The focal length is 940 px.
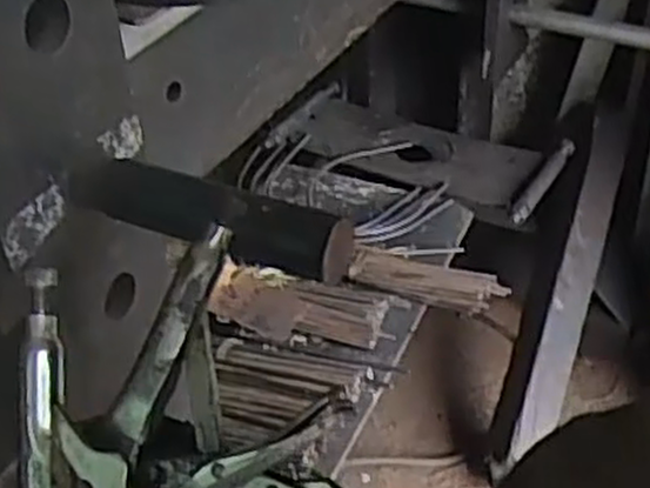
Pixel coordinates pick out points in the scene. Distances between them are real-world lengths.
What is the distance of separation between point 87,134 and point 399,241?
777 millimetres

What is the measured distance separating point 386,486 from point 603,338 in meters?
0.454

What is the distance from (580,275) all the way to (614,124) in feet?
0.780

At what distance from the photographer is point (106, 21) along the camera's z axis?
1.636 ft

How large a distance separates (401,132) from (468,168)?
12.8 cm

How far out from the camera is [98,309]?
0.564 metres

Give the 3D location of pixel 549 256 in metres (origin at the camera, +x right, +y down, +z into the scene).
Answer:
(0.360, 0.021, 1.515)

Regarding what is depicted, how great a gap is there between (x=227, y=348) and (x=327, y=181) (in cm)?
35.4

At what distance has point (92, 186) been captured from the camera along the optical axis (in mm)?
497

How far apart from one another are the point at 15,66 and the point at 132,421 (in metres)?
0.188

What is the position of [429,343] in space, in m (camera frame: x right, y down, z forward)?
(0.176, 0.168, 1.585)

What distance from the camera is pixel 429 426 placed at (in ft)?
4.983

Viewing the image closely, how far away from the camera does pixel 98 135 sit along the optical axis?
1.719 feet

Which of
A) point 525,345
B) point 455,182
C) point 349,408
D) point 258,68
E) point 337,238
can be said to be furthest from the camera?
point 525,345

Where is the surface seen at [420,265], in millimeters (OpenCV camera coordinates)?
(120, 27, 1187)

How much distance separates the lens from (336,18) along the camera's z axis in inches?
33.74

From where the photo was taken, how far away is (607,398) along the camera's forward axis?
1.539m

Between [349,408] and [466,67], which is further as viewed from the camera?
[466,67]

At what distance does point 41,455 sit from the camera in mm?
358

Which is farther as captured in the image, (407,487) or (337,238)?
(407,487)

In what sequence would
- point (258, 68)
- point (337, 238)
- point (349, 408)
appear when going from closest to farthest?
point (337, 238)
point (258, 68)
point (349, 408)

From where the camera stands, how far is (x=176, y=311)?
36.4 cm

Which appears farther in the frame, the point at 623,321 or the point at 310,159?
the point at 623,321
